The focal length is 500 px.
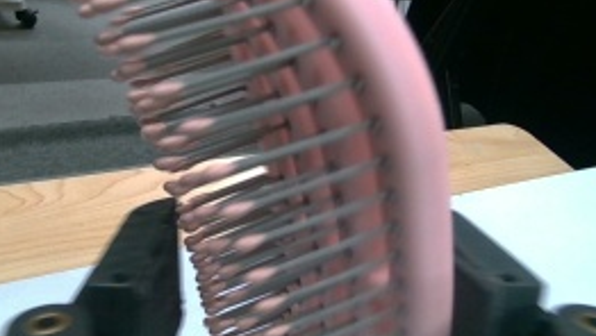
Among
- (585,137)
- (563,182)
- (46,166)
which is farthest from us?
(585,137)

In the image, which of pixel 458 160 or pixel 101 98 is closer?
pixel 458 160

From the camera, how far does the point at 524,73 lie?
1354 mm

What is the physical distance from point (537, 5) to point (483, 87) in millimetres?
239

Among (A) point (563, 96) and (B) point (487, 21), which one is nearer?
(A) point (563, 96)

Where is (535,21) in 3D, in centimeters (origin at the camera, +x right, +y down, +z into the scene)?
(57.1, -35.3, 131.3)

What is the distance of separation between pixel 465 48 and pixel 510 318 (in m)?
1.463

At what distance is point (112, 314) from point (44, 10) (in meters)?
1.954

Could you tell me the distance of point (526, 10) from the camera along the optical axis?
132.6cm

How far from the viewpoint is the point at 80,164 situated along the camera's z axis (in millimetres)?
1201

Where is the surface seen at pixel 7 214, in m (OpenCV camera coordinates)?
(-0.186, 0.029, 0.295)

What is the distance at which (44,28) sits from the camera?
5.322ft

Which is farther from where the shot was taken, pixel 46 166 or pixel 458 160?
pixel 46 166

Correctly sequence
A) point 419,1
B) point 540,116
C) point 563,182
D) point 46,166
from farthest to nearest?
point 419,1, point 540,116, point 46,166, point 563,182

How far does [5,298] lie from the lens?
0.233 meters

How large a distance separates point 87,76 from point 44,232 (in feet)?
4.364

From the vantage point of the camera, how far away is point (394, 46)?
0.067 m

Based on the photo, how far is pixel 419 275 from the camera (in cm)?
7.3

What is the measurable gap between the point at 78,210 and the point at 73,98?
3.956 feet

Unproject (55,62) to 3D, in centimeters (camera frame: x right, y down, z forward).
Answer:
(-75.8, -33.2, 149.1)

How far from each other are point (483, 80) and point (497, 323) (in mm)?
1475

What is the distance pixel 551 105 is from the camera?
1.316m

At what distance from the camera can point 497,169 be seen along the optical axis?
497 millimetres
